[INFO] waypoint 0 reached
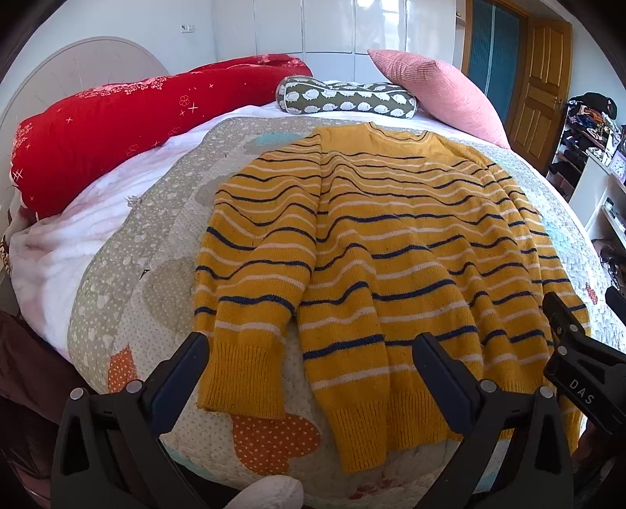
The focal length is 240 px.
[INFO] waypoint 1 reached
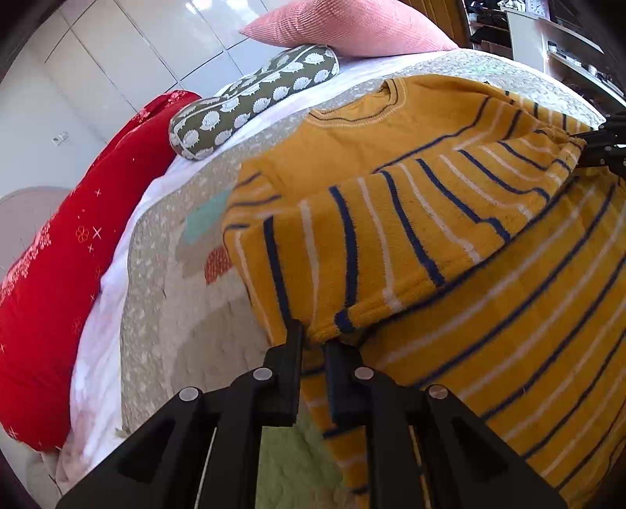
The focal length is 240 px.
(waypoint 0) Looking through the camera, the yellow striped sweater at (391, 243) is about 20.6 centimetres away.
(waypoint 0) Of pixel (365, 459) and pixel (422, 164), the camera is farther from pixel (422, 164).
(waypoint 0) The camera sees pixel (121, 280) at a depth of 20.0 centimetres.
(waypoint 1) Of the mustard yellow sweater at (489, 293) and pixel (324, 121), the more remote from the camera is pixel (324, 121).
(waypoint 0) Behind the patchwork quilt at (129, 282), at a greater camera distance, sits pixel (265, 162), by 12.2 centimetres.
